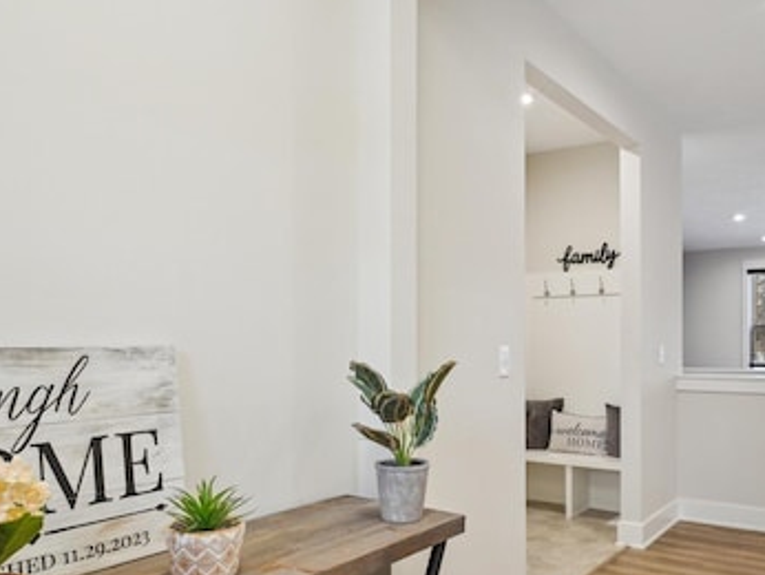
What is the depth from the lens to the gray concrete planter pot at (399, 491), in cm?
152.0
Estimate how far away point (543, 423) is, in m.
4.578
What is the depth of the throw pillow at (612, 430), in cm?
422.3
